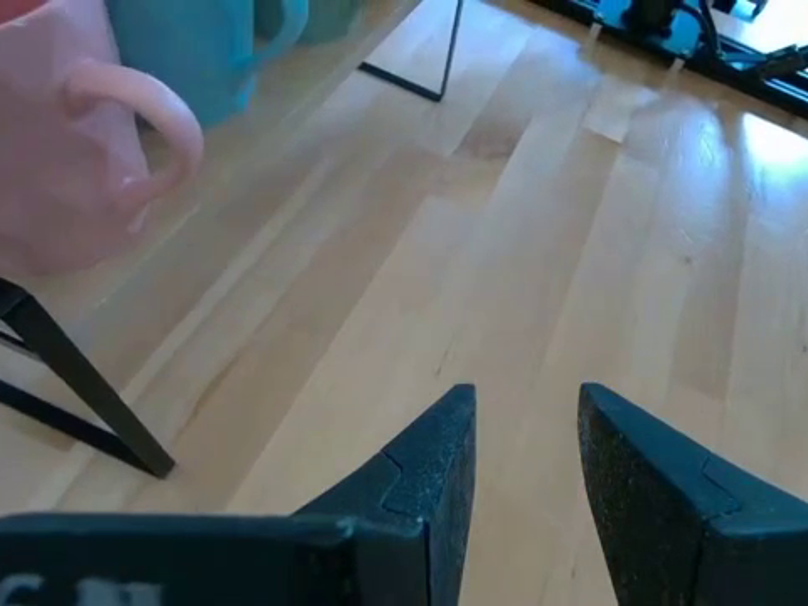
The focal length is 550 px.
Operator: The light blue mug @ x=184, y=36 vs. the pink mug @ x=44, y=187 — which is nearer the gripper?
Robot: the pink mug
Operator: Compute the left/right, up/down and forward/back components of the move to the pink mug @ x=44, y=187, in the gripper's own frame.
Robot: left by 0.146 m, up by 0.033 m, forward by 0.076 m
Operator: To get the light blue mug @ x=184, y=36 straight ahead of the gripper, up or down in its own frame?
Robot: up
